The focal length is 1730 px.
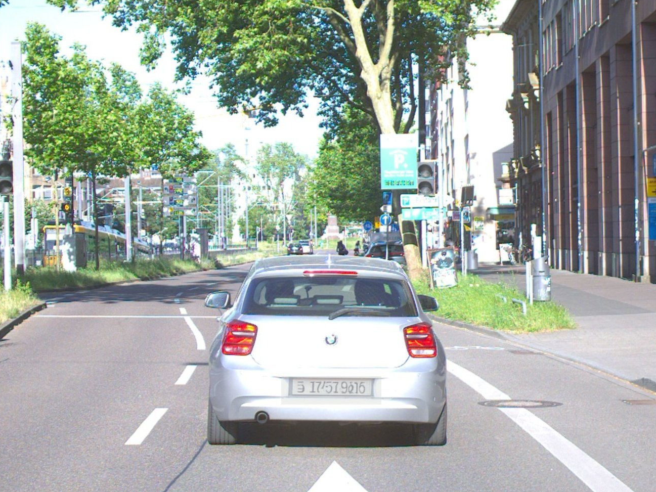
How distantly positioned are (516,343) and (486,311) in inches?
172

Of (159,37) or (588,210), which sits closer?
(159,37)

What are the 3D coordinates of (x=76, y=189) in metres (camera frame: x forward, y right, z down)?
(71.65, -10.33, -2.31)

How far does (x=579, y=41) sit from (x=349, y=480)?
196 feet

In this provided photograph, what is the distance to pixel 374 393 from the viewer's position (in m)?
11.9

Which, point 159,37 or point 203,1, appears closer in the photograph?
point 159,37

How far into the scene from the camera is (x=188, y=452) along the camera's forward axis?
40.8 ft

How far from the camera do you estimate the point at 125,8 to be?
47.7 metres

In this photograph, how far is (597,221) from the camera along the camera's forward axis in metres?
64.1

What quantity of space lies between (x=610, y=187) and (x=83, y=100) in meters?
19.5

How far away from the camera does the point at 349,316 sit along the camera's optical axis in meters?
11.9

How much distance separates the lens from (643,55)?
5406 centimetres

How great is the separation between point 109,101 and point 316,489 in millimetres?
57292

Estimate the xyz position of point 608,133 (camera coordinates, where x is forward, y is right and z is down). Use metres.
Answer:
(63.34, 10.31, -4.12)

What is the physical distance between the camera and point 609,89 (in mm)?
63393

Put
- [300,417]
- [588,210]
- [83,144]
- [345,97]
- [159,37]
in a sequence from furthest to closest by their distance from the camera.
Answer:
[345,97] > [588,210] > [83,144] > [159,37] > [300,417]

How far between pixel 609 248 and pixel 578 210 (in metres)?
9.45

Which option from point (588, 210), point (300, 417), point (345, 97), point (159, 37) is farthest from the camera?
point (345, 97)

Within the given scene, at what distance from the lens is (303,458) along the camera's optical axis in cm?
1226

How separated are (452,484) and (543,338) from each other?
1594 centimetres

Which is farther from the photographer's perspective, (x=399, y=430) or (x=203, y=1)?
(x=203, y=1)

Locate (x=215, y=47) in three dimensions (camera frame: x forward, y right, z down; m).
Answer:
(59.06, -3.81, -6.69)

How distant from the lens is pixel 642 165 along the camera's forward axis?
54.0 metres
